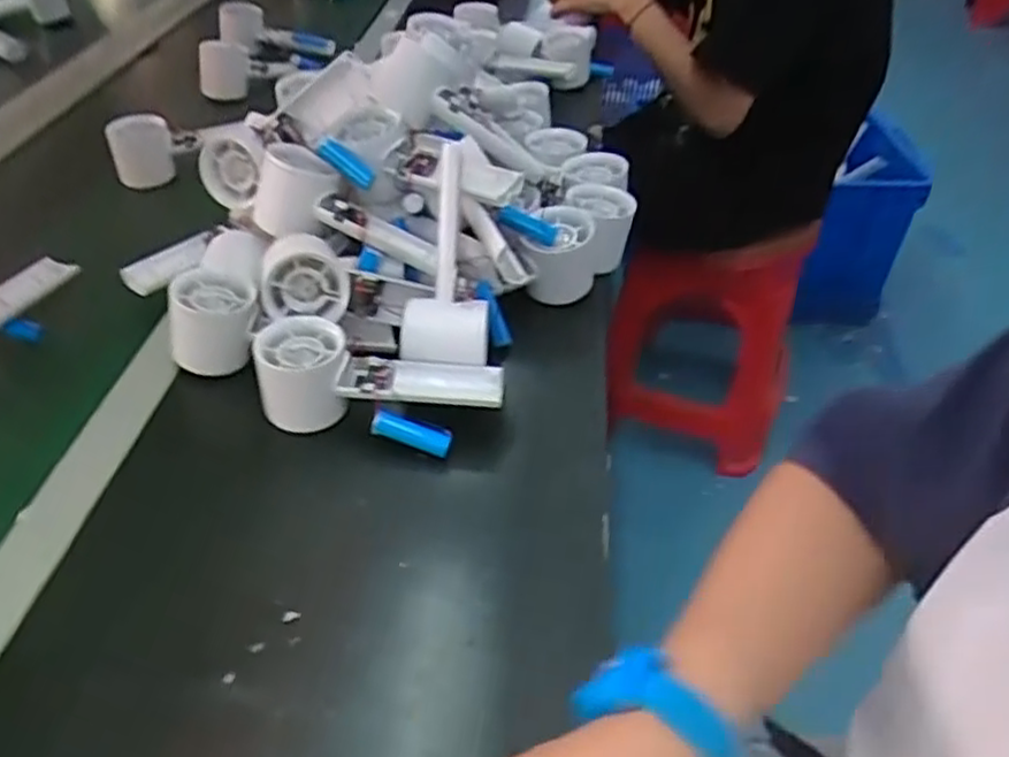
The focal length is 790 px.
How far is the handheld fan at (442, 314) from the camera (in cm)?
53.4
